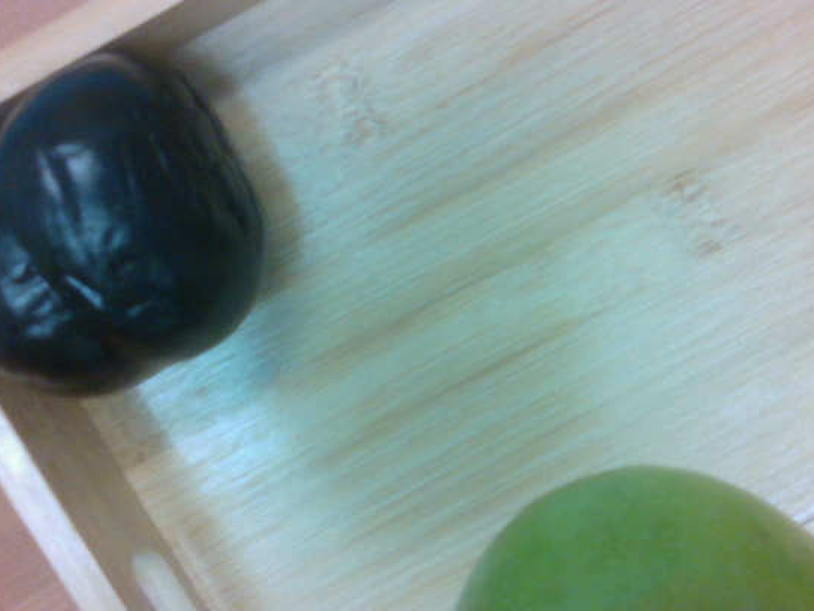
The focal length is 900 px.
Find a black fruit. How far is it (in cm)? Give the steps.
Pixel: (96, 250)
Endpoints: (18, 103), (163, 367)
Span in the image = sqrt((163 - 18)**2 + (367 - 103)**2) = 301 px
True span ~ 5.3 cm
Depth = focal length * true span / span in the image = 900 * 5.3 / 301 = 15.8 cm
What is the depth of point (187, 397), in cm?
20.8
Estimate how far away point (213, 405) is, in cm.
20.9
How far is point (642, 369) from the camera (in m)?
0.212
